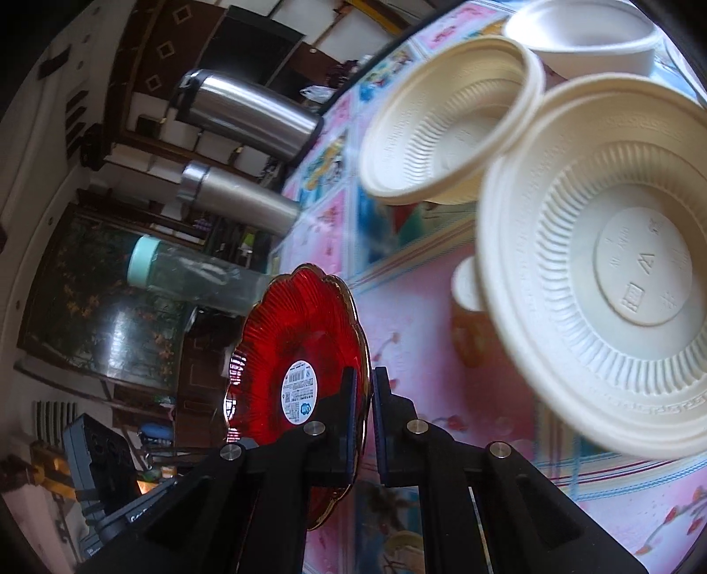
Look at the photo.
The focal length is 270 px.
**Pick the nearer of pixel <304, 366> and pixel <542, 200>.
Options: pixel <542, 200> | pixel <304, 366>**
pixel <542, 200>

**distance from camera to pixel <462, 190>?
Options: 0.04 meters | 0.11 meters | 0.06 meters | 0.02 meters**
0.11 meters

**If I'm looking through this camera, how far away is pixel <184, 391>?
Options: 7.76 meters | 14.44 meters | 2.24 meters | 4.17 meters**
2.24 meters

**If I'm looking through this camera, how far away is pixel <291, 149>?
Options: 1.87 meters | 0.45 meters | 0.91 meters**
0.45 meters

